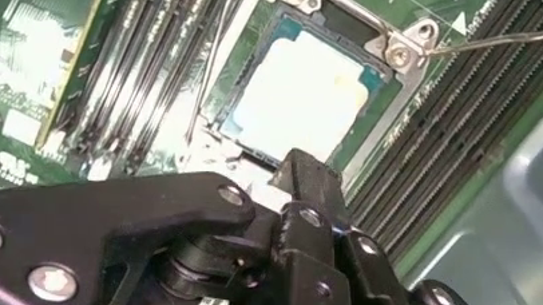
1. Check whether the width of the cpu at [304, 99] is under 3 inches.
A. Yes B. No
A.
